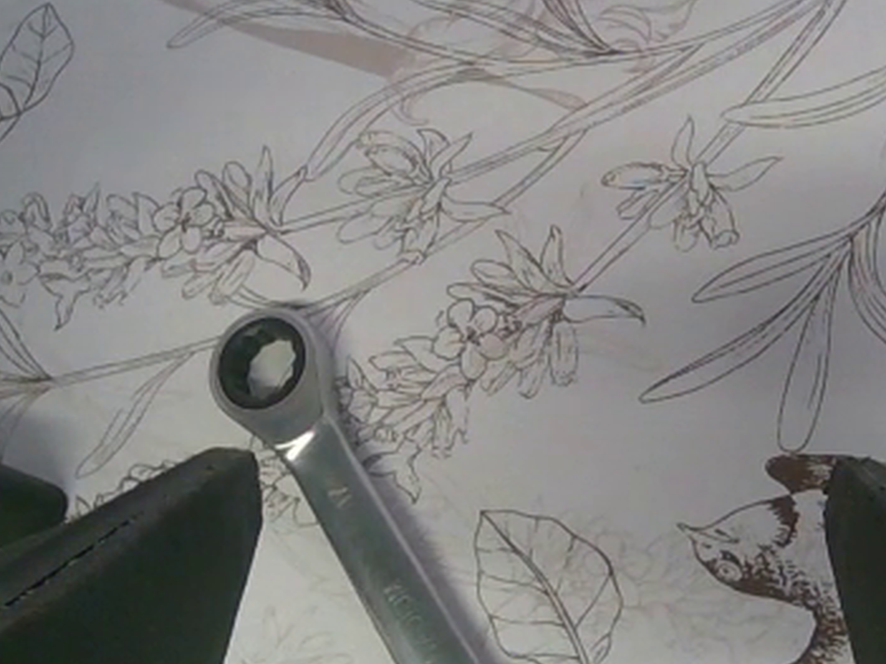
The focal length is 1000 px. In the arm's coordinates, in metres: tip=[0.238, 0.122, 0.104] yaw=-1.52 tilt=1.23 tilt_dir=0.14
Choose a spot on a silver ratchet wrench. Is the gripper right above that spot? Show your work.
Silver ratchet wrench: at (271, 364)
Where the gripper would land: (626, 569)
Offset right in the picture ~ -0.098 m
Offset up in the picture ~ 0.059 m
Picture right, in the arm's axes = (cos(yaw), sin(yaw)) = (cos(-1.52), sin(-1.52)) = (0.051, -0.999)
Picture up, in the arm's axes = (-sin(yaw), cos(yaw)) = (0.999, 0.051)
Move = offset right * picture right + offset up * picture up = -0.098 * (0.051, -0.999) + 0.059 * (0.999, 0.051) = (0.054, 0.101) m
Goal = tip + move = (0.238, 0.122) + (0.054, 0.101) = (0.292, 0.223) m
Distance to move = sqrt(0.054**2 + 0.101**2) = 0.115 m
Lined up (within 0.02 m)? 0.115 >= 0.02, so no
